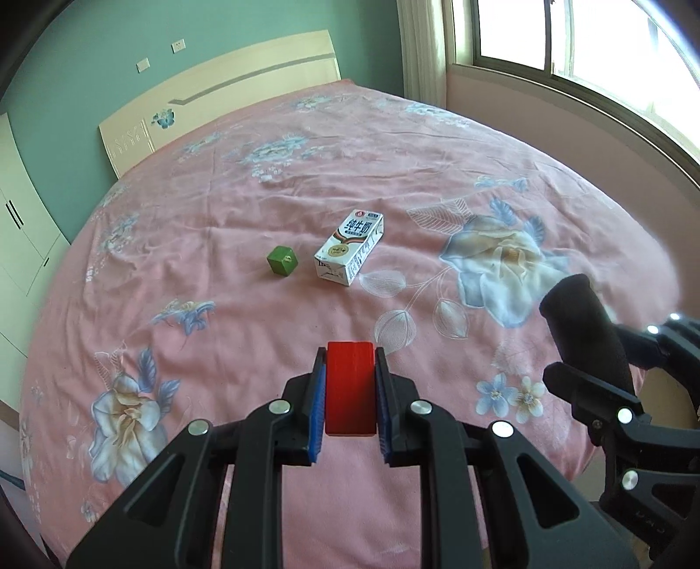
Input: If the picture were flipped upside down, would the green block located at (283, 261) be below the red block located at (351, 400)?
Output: yes
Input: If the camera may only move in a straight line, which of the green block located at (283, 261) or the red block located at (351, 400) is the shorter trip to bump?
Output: the red block
